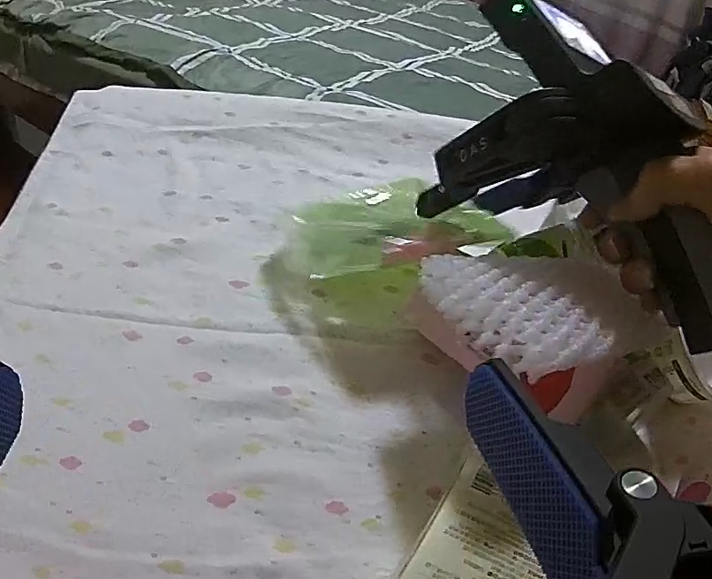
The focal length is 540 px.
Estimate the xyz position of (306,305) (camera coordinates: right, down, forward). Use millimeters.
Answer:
(-30, 9, 325)

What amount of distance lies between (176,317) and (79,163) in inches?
7.72

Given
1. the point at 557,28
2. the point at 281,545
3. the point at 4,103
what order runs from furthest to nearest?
1. the point at 4,103
2. the point at 557,28
3. the point at 281,545

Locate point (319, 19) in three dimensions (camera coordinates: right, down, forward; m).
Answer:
(-0.089, -0.847, 1.575)

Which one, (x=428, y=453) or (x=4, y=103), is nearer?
(x=428, y=453)

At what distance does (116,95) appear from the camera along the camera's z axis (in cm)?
46.1

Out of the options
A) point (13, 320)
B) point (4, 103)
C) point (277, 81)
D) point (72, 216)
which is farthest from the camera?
point (4, 103)

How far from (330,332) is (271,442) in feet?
0.273

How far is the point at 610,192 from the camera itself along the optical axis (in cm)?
23.5

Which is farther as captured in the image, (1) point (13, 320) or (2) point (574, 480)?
(1) point (13, 320)

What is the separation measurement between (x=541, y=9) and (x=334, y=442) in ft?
0.794

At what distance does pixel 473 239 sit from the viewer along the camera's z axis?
1.138 ft

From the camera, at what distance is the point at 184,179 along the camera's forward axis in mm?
403

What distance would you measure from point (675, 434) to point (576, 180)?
0.594 ft

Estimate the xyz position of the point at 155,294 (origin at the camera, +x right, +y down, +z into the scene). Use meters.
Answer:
(-0.118, 0.004, 0.306)

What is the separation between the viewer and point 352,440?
26.1cm

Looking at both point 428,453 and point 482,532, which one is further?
point 428,453

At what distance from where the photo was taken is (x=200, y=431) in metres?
0.245

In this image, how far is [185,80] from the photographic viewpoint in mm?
1072

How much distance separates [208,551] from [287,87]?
1030 millimetres

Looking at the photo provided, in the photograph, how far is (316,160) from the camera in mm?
458

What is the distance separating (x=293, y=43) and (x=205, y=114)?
98.0cm

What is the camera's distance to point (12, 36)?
4.287ft
